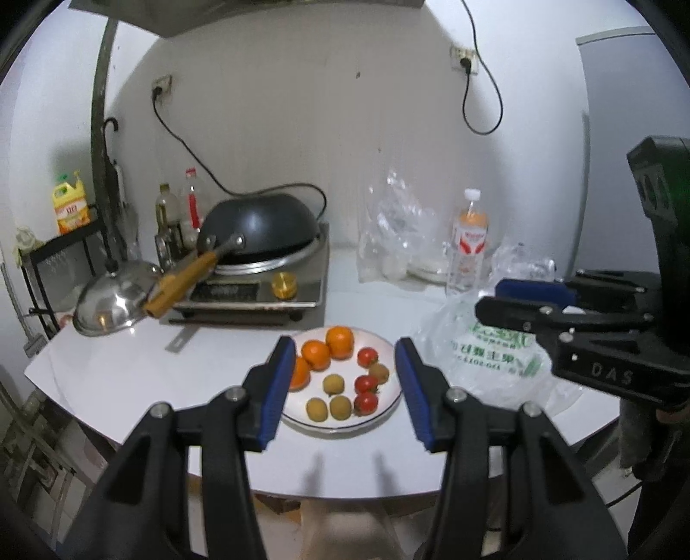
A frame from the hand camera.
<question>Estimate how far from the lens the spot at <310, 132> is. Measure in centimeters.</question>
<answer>67.5 cm</answer>
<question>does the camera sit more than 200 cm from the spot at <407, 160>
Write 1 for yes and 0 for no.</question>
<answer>0</answer>
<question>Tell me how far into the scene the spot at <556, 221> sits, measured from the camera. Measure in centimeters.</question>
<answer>74.2 cm</answer>
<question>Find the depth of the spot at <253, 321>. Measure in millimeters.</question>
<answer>448 mm</answer>
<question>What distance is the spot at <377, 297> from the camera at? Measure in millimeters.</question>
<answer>535 mm</answer>
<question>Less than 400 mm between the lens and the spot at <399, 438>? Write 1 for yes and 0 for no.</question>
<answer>1</answer>
